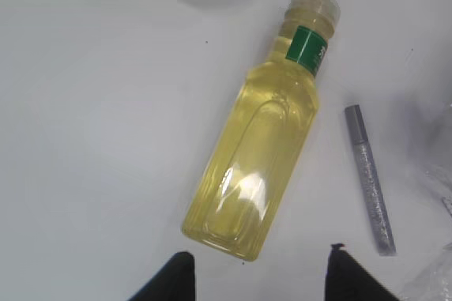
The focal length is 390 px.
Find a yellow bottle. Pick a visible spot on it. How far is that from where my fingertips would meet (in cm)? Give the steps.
Where the fingertips would meet: at (260, 279), depth ≈ 12.0 cm
Yellow bottle: at (253, 158), depth ≈ 27.4 cm
Forward = object depth − fingertip depth = 27.4 − 12.0 = 15.4 cm
Right of the fingertips ≈ -0.2 cm
Down from the fingertips ≈ -4.5 cm
Total distance = √(forward² + right² + down²) = √(15.4² + (-0.2)² + (-4.5)²) = 16.0 cm
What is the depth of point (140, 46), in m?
0.324
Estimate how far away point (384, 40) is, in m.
0.344
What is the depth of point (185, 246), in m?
0.317
